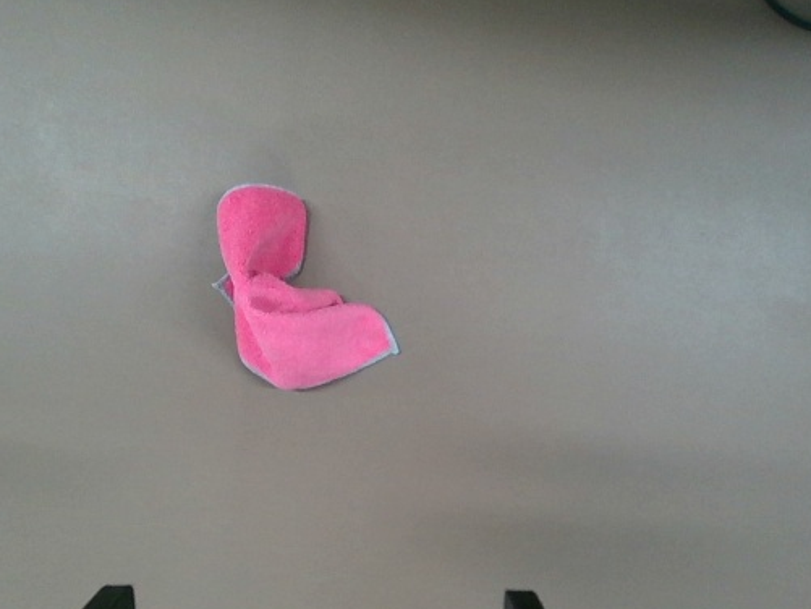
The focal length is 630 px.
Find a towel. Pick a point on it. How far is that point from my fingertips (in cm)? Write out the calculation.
Where the fingertips would meet: pixel (325, 603), depth ≈ 16.4 cm
Towel: pixel (303, 339), depth ≈ 49.0 cm
Ahead = object depth - fingertip depth = 49.0 - 16.4 = 32.6 cm
Right of the fingertips ≈ -3.9 cm
Down from the fingertips ≈ -8.8 cm
Distance = √(ahead² + right² + down²) = √(32.6² + (-3.9)² + (-8.8)²) = 34.0 cm
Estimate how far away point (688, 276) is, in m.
0.556
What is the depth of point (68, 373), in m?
0.556
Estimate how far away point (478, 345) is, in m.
0.561
